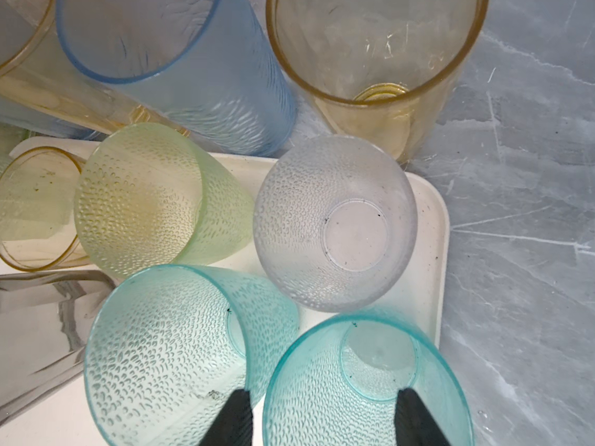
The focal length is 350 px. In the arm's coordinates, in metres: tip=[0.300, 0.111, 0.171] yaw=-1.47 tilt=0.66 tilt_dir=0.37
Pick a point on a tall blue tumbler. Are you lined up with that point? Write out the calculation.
Tall blue tumbler: pixel (161, 0)
Spot straight below the gripper: (372, 322)
Error right in the picture ~ -0.105 m
Error up in the picture ~ 0.173 m
Picture right, in the arm's axes = (cos(yaw), sin(yaw)) = (cos(-1.47), sin(-1.47)) = (0.101, -0.995)
Picture up, in the arm's axes = (-sin(yaw), cos(yaw)) = (0.995, 0.101)
Move = error right * picture right + error up * picture up = -0.105 * (0.101, -0.995) + 0.173 * (0.995, 0.101) = (0.162, 0.122) m
Goal = tip + move = (0.300, 0.111) + (0.162, 0.122) = (0.462, 0.233) m
Distance to move = sqrt(0.162**2 + 0.122**2) = 0.203 m
Lined up (within 0.02 m)? 0.203 >= 0.02, so no
